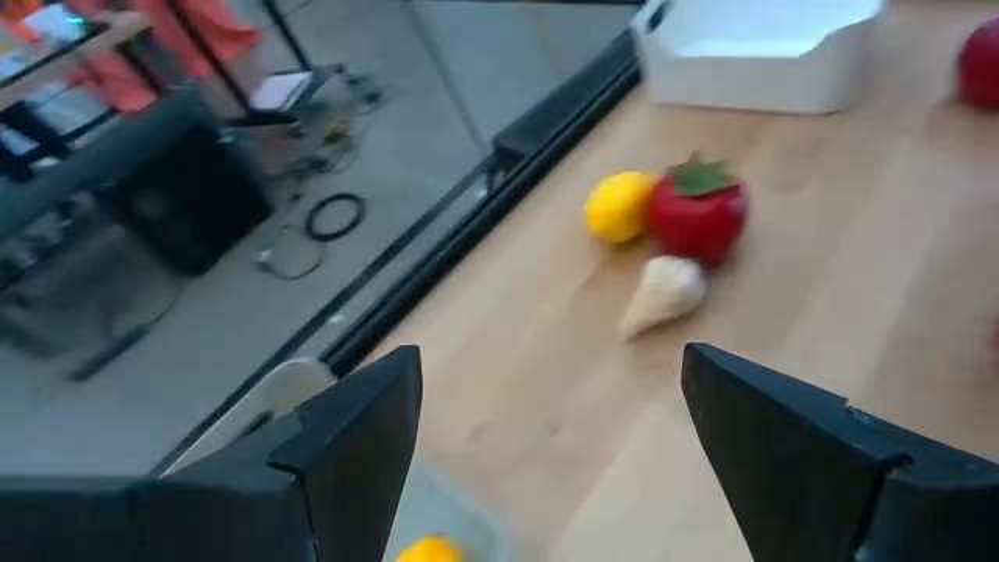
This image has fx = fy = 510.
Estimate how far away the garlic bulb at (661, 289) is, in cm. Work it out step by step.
True size: about 5.1 cm
Edge pixels: (628, 305), (701, 271)
Size in the image = sqrt((701 - 628)^2 + (305 - 271)^2) = 81 px
Depth = focal length * true size / size in the image = 510 * 5.1 / 81 = 32.1 cm
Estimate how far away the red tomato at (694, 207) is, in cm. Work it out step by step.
True size: about 6.3 cm
Edge pixels: (653, 194), (744, 224)
Size in the image = sqrt((744 - 653)^2 + (224 - 194)^2) = 96 px
Depth = focal length * true size / size in the image = 510 * 6.3 / 96 = 33.5 cm
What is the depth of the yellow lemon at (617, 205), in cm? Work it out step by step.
True size: about 5.6 cm
Edge pixels: (608, 241), (626, 172)
Size in the image = sqrt((626 - 608)^2 + (241 - 172)^2) = 71 px
Depth = focal length * true size / size in the image = 510 * 5.6 / 71 = 40.2 cm
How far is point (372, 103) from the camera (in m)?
2.709
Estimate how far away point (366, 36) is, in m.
3.394
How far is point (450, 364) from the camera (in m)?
0.377
